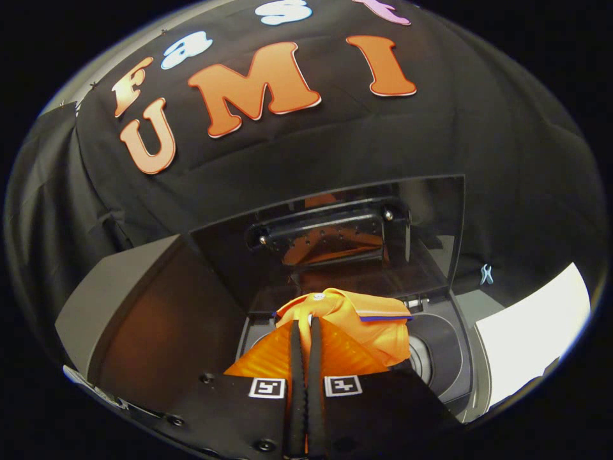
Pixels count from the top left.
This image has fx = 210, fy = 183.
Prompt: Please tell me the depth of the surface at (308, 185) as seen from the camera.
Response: I'd say 67.8 centimeters.

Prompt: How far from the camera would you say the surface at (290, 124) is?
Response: It's roughly 55.8 centimeters from the lens.

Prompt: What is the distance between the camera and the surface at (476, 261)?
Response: The camera is 87.4 centimeters from the surface at (476, 261).

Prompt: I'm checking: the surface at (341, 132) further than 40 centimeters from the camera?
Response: Yes

